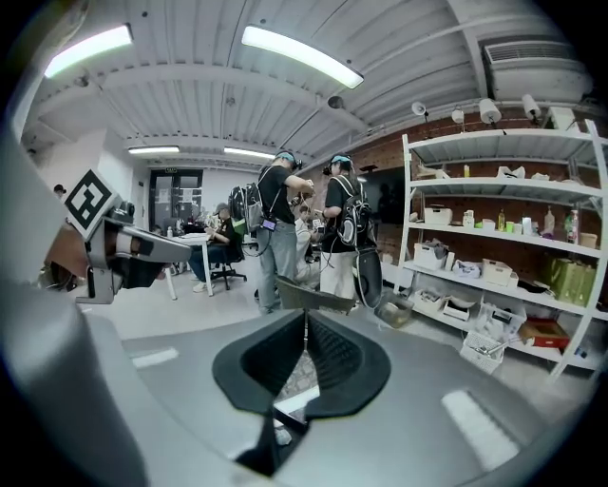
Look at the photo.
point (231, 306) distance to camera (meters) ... 1.5
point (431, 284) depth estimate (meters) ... 1.5
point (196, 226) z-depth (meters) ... 2.0
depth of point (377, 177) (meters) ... 1.7
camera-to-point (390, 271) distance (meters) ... 2.1
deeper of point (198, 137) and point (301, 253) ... point (198, 137)
